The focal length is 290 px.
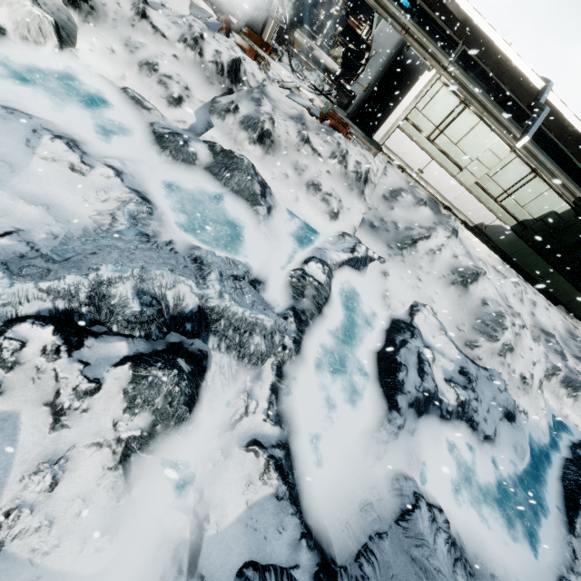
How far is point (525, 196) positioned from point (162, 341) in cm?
1328

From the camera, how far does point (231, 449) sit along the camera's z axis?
3.88 meters

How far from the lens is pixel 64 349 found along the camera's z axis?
3.17 meters

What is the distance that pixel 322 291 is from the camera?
6.30 metres

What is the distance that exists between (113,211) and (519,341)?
11.4 meters

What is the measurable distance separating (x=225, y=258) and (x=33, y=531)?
13.7ft

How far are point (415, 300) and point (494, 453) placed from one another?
13.3 feet

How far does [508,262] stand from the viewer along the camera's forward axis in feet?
41.4

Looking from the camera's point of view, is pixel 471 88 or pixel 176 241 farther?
pixel 471 88

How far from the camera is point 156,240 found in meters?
4.97

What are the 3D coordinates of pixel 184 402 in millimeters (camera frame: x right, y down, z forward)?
(-1333, 1413, 3662)

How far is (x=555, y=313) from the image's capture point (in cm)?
1273

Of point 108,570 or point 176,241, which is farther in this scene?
point 176,241

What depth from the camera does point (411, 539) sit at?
4363 millimetres

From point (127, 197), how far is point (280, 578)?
19.1ft

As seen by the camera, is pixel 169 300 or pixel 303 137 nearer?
pixel 169 300

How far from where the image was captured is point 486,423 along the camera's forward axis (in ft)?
22.9

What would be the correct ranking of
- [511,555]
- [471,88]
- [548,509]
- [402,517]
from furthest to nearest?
1. [471,88]
2. [548,509]
3. [511,555]
4. [402,517]

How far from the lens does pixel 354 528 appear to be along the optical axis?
417 cm

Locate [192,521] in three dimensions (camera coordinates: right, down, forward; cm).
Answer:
(-112, 264, 331)

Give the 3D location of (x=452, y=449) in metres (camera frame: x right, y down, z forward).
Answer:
(3.58, 3.52, 6.42)

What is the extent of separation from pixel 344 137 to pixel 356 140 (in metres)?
0.87

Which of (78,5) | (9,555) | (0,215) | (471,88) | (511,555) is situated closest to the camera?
(9,555)
